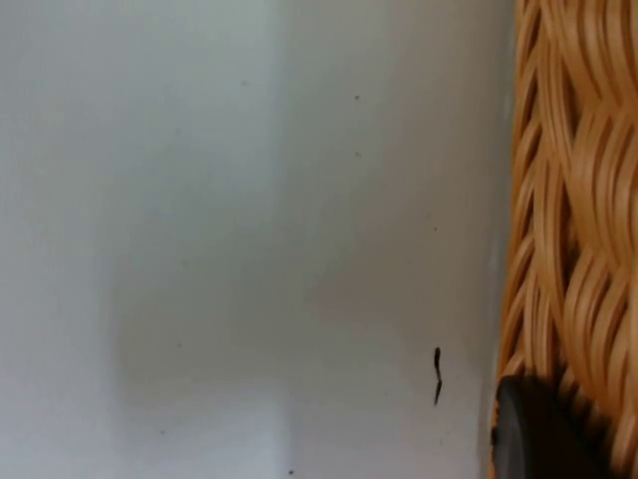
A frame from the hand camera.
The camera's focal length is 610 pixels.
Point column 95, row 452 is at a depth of 11 cm.
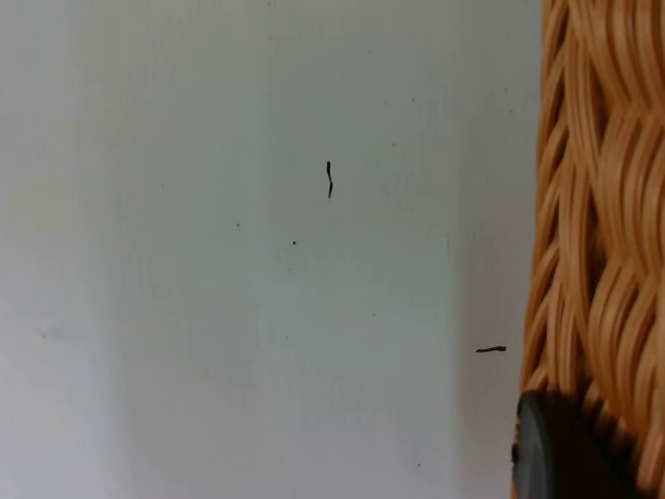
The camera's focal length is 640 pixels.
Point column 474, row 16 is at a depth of 24 cm.
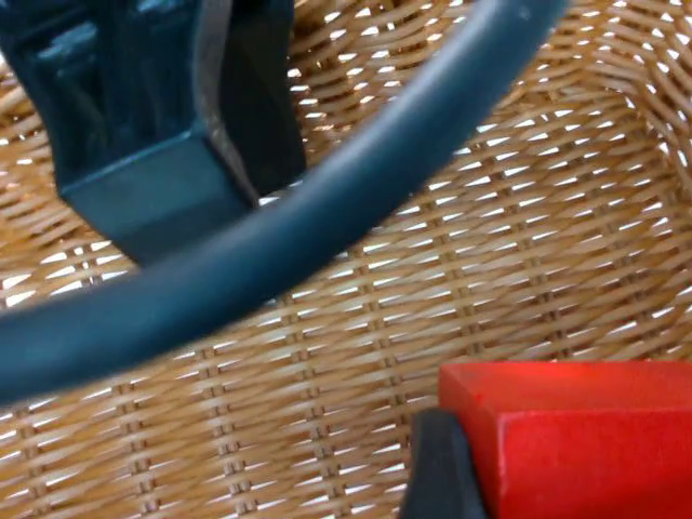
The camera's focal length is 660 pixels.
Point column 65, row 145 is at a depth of 10 cm.
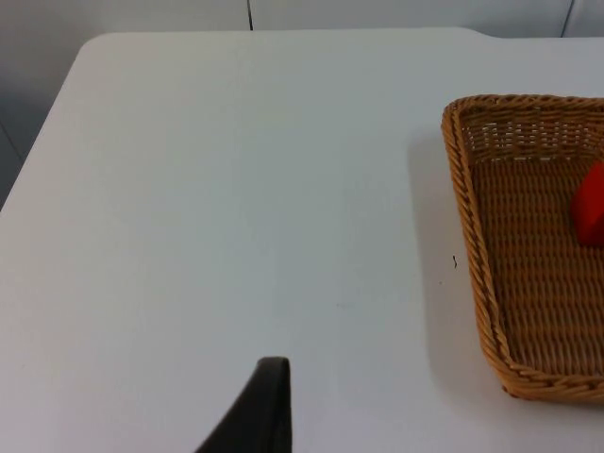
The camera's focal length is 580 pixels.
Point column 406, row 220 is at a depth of 52 cm.
